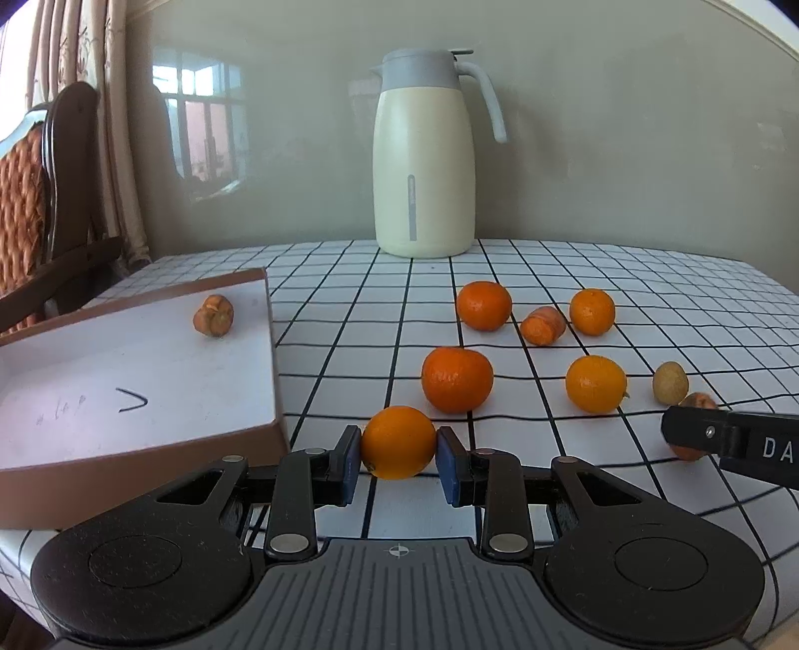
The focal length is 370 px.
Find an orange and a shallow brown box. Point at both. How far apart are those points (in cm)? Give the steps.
Orange: pixel (456, 375), depth ≈ 18.7 cm
Shallow brown box: pixel (118, 400), depth ≈ 21.2 cm
Offset in the image plane ≈ 23.4 cm
Depth offset = 21.2 - 18.7 = 2.5 cm
Distance = √(offset in the image plane² + depth offset²) = √(23.4² + 2.5²) = 23.5 cm
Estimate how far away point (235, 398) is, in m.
0.219
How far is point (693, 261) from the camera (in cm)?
46.0
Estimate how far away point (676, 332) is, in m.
0.271
